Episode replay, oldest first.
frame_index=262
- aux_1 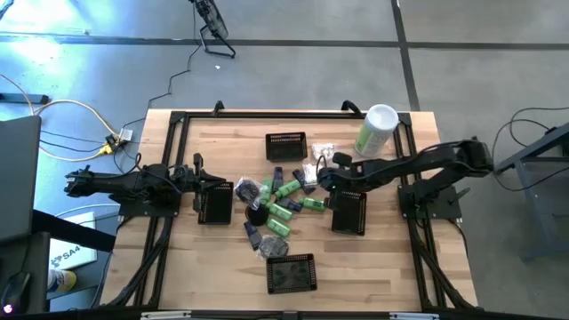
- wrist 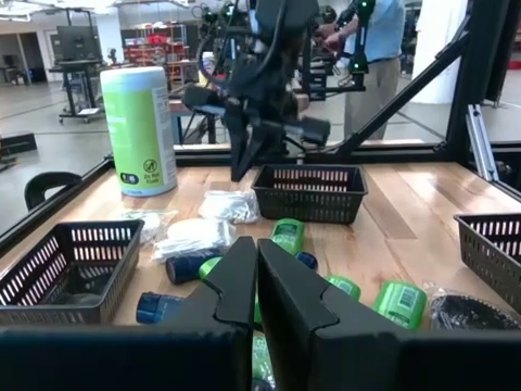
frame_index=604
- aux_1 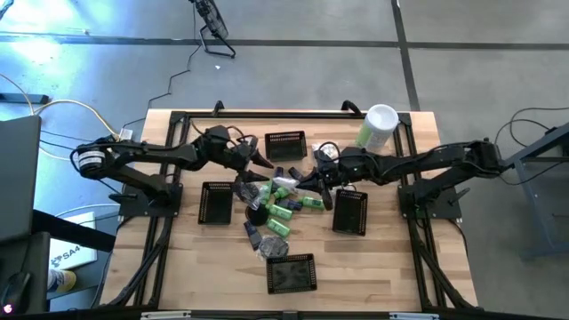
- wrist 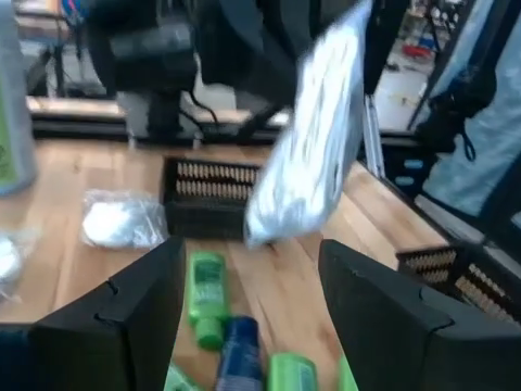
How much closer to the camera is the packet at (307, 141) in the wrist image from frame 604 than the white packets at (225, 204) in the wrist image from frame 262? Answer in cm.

40.2 cm

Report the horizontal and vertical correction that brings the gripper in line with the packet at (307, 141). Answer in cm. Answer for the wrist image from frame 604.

right: 2.2 cm, up: 3.1 cm

